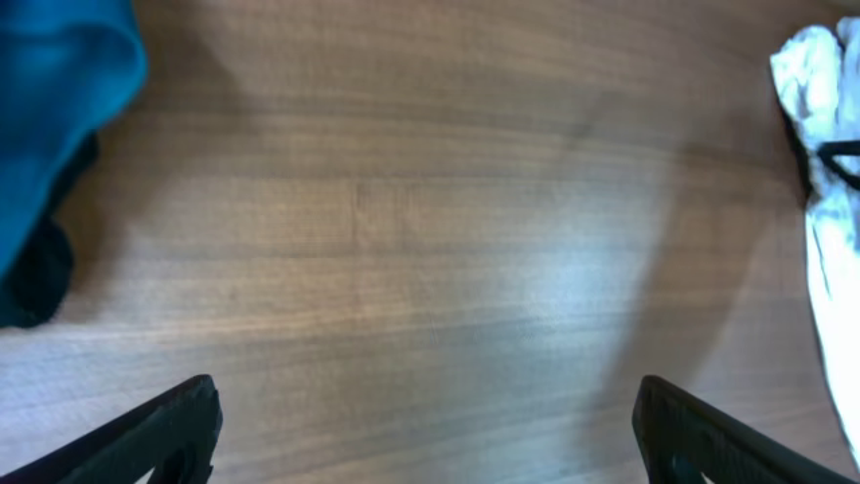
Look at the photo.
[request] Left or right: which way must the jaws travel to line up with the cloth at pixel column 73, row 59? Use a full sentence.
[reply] In this image, the cloth at pixel column 73, row 59 sits on the gripper's left.
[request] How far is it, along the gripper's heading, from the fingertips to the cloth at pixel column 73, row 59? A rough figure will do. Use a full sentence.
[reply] The axial distance from the jaws to the cloth at pixel column 73, row 59 is 11cm.
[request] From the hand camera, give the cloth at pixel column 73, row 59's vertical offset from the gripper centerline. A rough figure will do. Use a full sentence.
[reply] In the wrist camera image, the vertical offset of the cloth at pixel column 73, row 59 from the gripper's pointing line is 6cm up.
